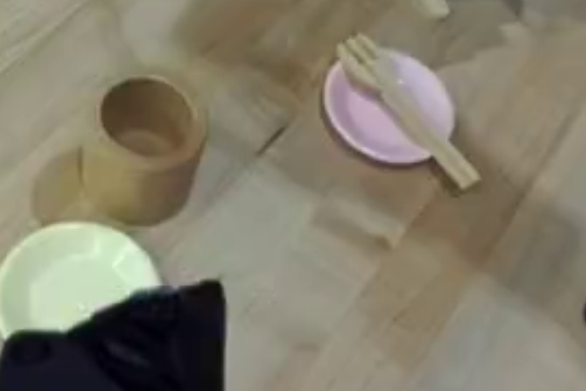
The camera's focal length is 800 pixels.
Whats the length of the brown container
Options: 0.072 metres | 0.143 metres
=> 0.072 metres
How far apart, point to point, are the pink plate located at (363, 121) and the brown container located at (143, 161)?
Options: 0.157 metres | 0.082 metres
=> 0.157 metres
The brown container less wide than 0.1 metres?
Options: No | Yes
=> Yes
